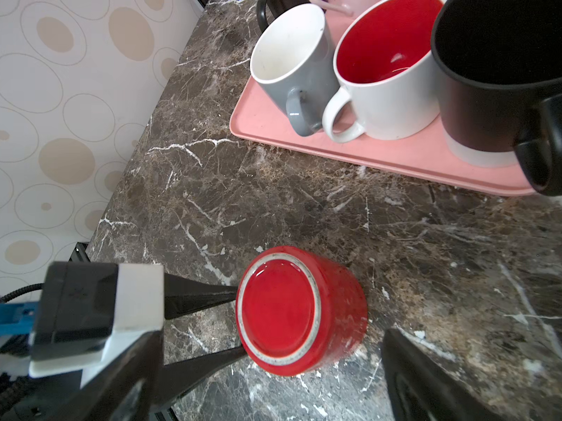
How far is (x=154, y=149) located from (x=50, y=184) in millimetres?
263

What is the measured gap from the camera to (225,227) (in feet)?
1.110

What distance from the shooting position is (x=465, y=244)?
195 millimetres

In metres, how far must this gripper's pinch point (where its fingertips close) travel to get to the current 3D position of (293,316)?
0.064

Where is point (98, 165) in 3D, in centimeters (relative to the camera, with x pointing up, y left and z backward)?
(11.0, 47.8, -59.4)

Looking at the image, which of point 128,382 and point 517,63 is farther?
point 517,63

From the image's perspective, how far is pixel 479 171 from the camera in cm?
20.1

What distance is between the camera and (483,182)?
0.647 ft

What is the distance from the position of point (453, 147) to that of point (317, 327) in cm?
17.9

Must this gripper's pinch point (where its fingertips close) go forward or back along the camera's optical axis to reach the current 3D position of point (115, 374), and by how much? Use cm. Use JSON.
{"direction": "back", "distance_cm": 2.7}

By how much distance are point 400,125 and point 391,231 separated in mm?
91

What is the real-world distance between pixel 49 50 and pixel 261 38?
0.546 m

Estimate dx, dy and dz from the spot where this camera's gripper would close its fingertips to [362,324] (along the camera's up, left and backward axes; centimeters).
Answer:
(-4.0, -7.3, -10.6)

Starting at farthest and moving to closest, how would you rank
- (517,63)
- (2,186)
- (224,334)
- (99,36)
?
(99,36)
(2,186)
(224,334)
(517,63)

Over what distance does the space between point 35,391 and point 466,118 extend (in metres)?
0.308

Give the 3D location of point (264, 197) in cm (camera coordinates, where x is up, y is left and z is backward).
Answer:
(1.6, 2.3, -31.7)

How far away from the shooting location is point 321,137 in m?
0.295

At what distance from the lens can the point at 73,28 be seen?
49.5 cm

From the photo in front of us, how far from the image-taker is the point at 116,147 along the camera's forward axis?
2.019ft

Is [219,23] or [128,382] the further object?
[219,23]

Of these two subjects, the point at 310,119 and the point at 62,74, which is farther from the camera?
the point at 62,74

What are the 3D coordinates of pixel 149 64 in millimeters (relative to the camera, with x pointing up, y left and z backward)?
(373, 358, -622)

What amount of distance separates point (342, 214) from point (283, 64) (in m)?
0.169

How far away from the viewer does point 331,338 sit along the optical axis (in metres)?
0.152

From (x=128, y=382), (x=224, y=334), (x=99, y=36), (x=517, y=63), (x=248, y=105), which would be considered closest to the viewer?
(x=128, y=382)

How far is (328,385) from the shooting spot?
0.214 meters

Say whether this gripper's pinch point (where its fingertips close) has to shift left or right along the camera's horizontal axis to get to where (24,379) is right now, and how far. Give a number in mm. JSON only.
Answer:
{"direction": "left", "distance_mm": 149}
